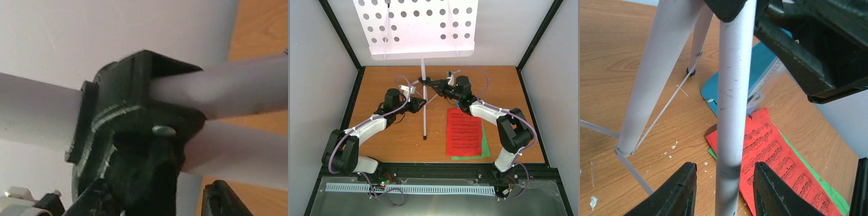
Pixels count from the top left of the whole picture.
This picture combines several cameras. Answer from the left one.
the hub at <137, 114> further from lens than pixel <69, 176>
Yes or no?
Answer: no
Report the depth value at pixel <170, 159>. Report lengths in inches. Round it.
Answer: 4
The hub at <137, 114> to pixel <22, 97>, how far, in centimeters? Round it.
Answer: 4
